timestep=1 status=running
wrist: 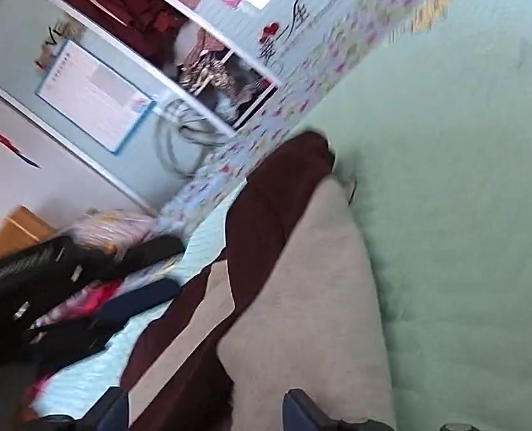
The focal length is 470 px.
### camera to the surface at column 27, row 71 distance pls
2.39 metres, roughly.

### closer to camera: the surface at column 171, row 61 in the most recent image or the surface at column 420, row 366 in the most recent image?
The closer one is the surface at column 420, row 366 in the most recent image.

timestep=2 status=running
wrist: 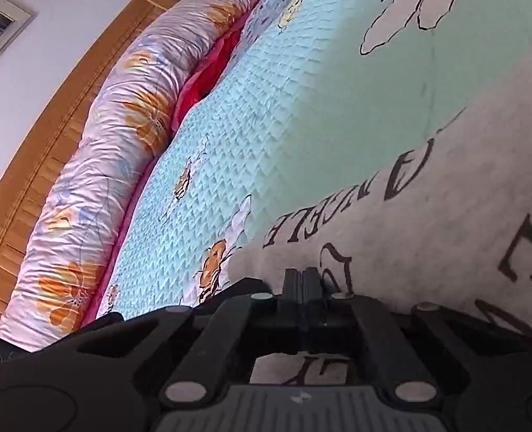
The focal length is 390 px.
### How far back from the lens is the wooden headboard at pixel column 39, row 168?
Depth: 1.25 metres.

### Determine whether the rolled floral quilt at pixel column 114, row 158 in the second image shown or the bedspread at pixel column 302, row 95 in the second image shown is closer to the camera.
The closer one is the bedspread.

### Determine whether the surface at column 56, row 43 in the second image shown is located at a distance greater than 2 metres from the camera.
no

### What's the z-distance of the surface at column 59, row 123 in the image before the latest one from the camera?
Maybe 2.54 metres.

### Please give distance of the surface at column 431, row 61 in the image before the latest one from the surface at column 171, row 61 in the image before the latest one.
approx 2.24 metres

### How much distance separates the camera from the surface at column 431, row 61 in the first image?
It's 0.36 metres away.

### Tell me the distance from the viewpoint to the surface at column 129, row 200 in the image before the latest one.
Maybe 2.69 metres.

